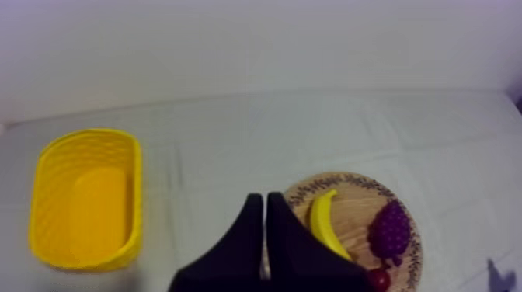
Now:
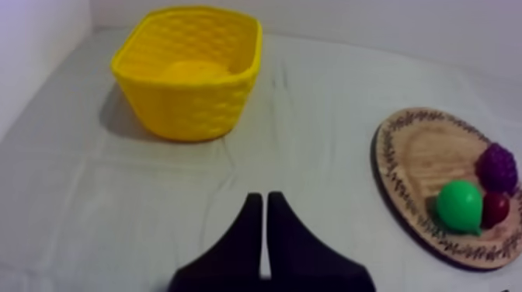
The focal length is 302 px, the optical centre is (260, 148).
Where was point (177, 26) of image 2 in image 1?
[69, 150]
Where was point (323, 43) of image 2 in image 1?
[219, 98]
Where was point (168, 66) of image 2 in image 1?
[74, 180]
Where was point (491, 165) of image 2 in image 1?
[381, 237]
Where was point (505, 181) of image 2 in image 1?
[393, 252]
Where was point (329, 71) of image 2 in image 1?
[224, 143]
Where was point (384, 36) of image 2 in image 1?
[283, 79]
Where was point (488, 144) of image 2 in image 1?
[388, 198]
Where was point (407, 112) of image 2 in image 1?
[300, 187]
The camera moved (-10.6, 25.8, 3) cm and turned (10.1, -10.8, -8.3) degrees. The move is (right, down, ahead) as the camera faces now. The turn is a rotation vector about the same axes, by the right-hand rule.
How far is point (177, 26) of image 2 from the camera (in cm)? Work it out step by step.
Same point in image 1: (69, 150)
Lens distortion: too large to triangulate
Depth ≈ 47.5 cm
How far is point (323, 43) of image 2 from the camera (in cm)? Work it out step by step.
Same point in image 1: (219, 98)
Lens distortion: too large to triangulate
Depth ≈ 68.0 cm
